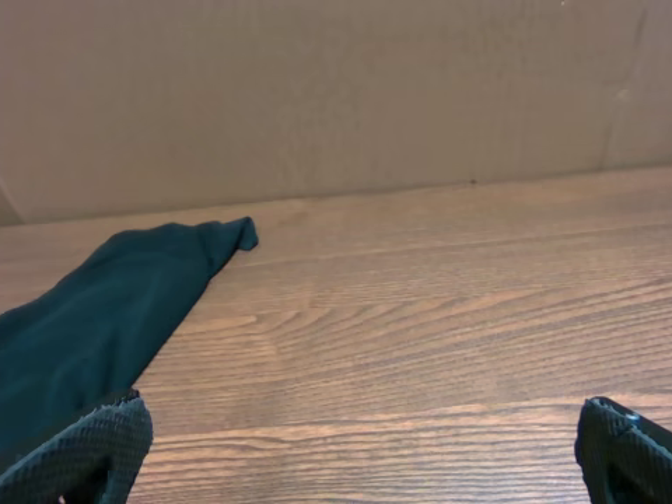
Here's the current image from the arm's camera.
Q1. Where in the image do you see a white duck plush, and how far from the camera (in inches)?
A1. Not in the image.

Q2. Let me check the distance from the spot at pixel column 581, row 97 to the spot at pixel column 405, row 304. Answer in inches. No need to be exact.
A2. 15 inches.

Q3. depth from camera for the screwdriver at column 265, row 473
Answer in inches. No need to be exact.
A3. Not in this picture.

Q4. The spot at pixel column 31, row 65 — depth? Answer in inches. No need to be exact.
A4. 21 inches.

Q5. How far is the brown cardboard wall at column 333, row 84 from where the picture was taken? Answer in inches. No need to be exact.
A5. 21 inches.

